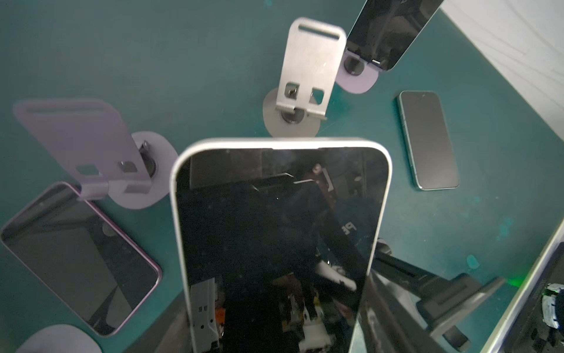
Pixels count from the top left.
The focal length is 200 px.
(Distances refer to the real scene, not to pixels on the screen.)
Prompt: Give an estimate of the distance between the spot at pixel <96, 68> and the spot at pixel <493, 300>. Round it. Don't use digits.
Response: twenty-three inches

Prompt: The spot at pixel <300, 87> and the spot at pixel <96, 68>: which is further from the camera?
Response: the spot at pixel <96, 68>

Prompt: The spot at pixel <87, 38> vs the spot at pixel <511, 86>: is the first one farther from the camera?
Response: no

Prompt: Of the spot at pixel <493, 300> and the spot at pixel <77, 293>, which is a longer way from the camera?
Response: the spot at pixel <493, 300>

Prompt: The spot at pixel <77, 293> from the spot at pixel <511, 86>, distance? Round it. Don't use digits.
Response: twenty-eight inches

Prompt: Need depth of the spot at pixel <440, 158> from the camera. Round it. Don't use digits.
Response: twelve inches

